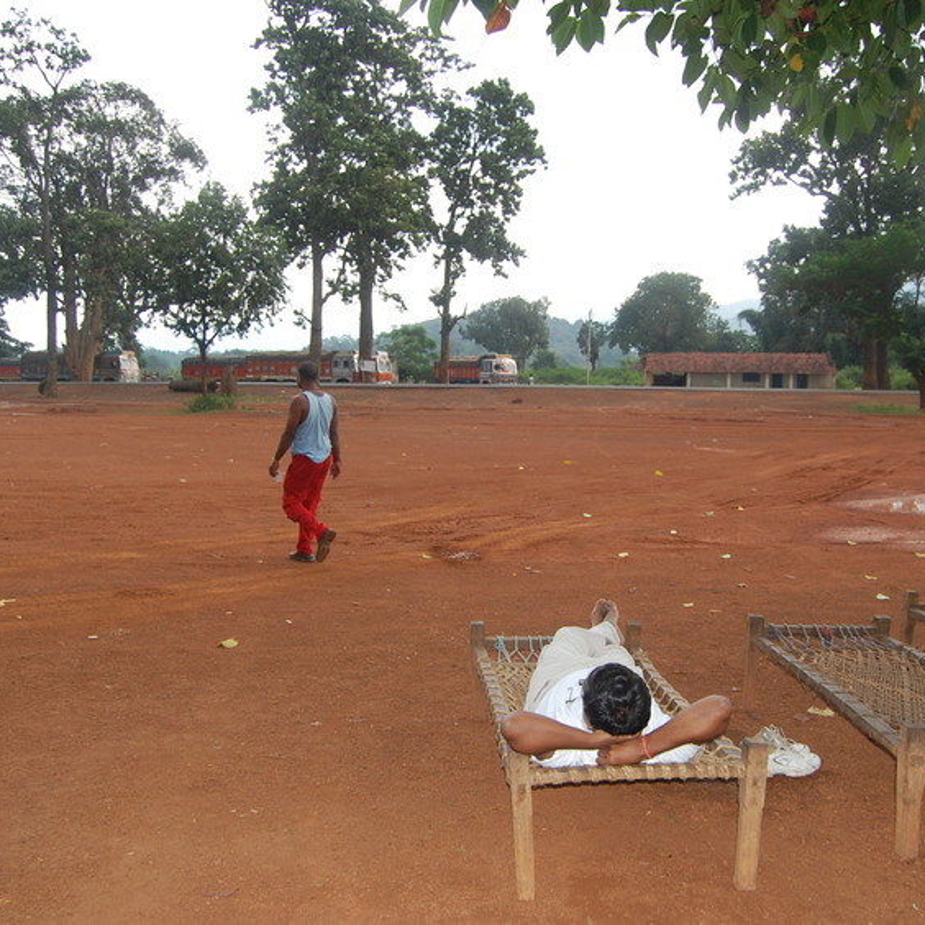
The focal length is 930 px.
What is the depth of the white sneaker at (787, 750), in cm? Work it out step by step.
Opposite edges: (755, 735), (817, 771)
Real span across the view ~ 30.4 cm
Apparent span = sqrt((817 - 755)**2 + (771 - 735)**2) = 72 px
Depth = focal length * real span / apparent span = 930 * 30.4 / 72 = 392.7 cm
